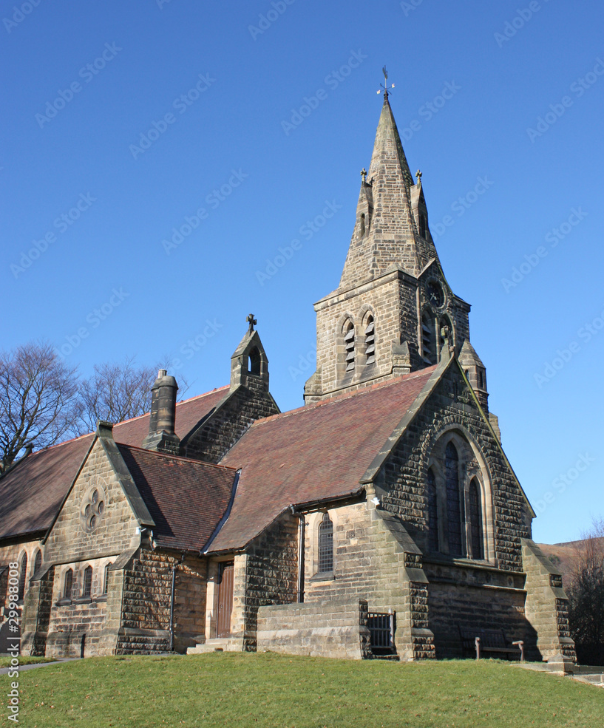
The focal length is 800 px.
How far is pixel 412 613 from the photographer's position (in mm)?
18809

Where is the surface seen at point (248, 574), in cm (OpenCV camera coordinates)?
(-140, 553, 2093)

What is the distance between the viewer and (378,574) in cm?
1984

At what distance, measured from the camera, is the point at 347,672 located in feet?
51.8

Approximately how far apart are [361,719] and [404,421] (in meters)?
10.6

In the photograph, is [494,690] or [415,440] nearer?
[494,690]

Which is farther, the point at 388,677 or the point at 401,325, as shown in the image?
the point at 401,325

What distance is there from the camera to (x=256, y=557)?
69.8 ft

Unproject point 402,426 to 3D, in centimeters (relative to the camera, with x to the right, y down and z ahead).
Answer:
(276, 173, 2192)

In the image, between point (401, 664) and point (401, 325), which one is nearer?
point (401, 664)

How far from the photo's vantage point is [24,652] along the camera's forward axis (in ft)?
77.3

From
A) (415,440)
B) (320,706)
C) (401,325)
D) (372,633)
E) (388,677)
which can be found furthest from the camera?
(401,325)

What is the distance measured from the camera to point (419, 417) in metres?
22.6

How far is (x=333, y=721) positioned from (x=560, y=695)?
559cm

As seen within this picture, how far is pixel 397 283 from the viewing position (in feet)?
120

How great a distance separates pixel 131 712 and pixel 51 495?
59.8ft

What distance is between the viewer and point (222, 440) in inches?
1186

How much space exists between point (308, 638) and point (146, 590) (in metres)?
4.89

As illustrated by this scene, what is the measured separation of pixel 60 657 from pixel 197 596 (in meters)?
4.08

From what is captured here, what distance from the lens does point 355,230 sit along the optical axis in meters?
40.7

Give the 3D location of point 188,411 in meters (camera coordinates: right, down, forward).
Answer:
(-4.72, 1.96, 33.07)

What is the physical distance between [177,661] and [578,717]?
28.4 ft

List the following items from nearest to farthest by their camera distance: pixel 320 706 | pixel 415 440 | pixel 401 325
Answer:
pixel 320 706 → pixel 415 440 → pixel 401 325
